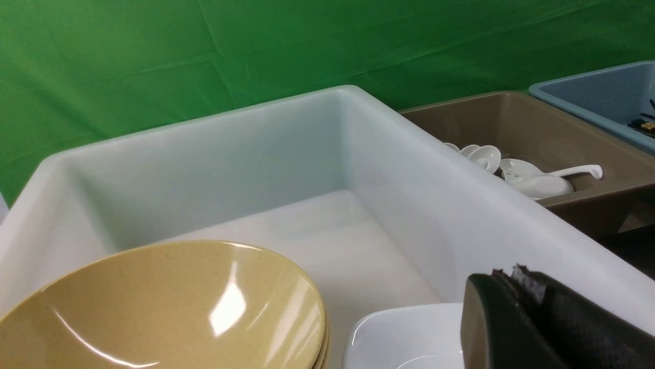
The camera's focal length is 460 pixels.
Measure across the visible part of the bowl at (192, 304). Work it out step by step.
Actual size ≈ 21.8 cm
Edge pixels: (19, 304), (323, 304)
Size in the image = 323 − 19 = 304 px
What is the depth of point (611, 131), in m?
0.53
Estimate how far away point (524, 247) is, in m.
0.31
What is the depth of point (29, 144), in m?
0.62
